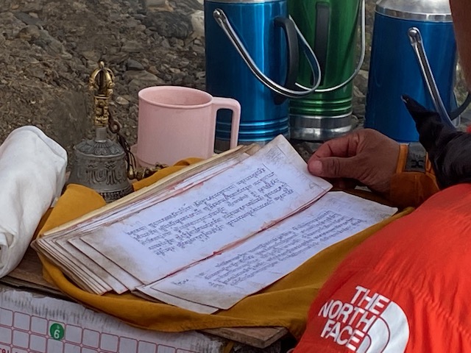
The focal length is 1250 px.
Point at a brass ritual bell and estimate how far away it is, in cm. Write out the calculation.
Position in the image: (102, 150)
Endpoints: (101, 62), (107, 201)
Size in pixels = sqrt((107 - 101)^2 + (201 - 62)^2) = 139 px
True size: about 17.5 cm
Depth = focal length * true size / size in pixels = 1250 * 17.5 / 139 = 157.4 cm
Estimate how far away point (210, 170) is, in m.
1.564
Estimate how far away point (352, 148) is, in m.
1.717
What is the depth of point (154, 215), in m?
1.456
